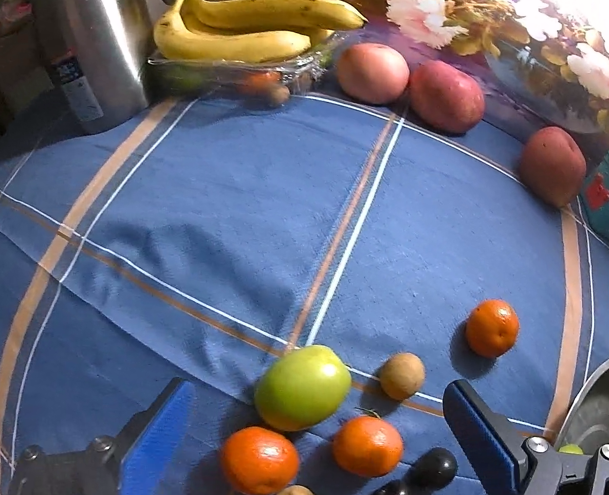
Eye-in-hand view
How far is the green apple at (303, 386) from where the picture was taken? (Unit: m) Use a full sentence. From the viewpoint of this photo, the green apple at (303, 386) is 0.129 meters away.
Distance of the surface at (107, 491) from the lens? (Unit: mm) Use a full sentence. The camera is separated from the surface at (107, 491) by 41 millimeters.
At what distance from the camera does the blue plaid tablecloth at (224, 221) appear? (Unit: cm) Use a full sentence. The distance from the camera to the blue plaid tablecloth at (224, 221) is 20.6 centimeters.
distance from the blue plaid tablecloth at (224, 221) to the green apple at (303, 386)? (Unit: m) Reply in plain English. Straight-line distance, the blue plaid tablecloth at (224, 221) to the green apple at (303, 386): 0.127 meters.
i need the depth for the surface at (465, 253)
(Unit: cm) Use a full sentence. The surface at (465, 253) is at a depth of 20.1 centimeters.
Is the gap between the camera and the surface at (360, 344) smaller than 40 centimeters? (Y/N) Y
